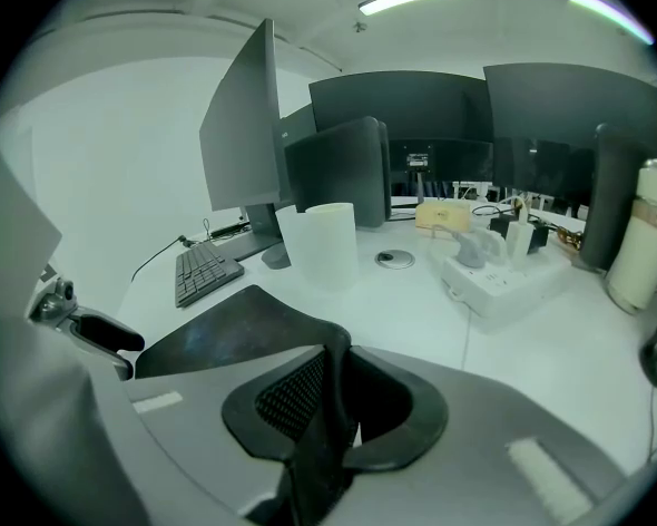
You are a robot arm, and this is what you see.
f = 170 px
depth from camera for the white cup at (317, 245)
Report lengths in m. About 0.199 metres.
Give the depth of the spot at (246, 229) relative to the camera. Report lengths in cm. 66.6 centimetres or so.
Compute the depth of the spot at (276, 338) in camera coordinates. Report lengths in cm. About 15.1 centimetres.
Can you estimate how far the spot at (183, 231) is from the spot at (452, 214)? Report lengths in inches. Straight line: 71.2 inches.
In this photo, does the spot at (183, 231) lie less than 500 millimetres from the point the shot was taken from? nope
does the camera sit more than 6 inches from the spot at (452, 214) yep
